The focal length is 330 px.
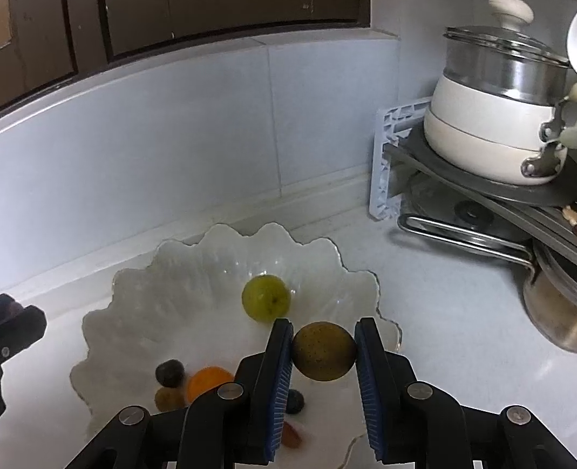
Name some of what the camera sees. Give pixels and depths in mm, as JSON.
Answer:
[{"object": "brown-green fruit", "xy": [323, 351], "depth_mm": 103}]

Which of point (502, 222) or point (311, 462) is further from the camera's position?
point (502, 222)

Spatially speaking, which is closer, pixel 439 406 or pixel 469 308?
pixel 439 406

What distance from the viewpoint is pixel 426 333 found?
1.024 ft

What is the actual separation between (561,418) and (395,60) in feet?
1.553

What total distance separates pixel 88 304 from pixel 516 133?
1.739 ft

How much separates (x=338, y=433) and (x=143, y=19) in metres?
0.455

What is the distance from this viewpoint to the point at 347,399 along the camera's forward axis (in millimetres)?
242

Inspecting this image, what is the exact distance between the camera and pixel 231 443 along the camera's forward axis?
6.2 cm

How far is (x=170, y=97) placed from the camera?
12.35 inches

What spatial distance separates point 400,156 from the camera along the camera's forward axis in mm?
360

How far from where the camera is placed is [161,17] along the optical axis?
1.008ft

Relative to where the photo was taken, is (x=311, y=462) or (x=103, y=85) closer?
(x=311, y=462)

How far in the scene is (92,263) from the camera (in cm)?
36.7

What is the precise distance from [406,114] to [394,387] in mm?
365

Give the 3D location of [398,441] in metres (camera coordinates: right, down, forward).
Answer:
(0.023, 0.045, 0.060)

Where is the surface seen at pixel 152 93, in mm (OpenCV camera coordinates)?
(-143, -145, 302)

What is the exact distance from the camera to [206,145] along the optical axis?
1.188 feet
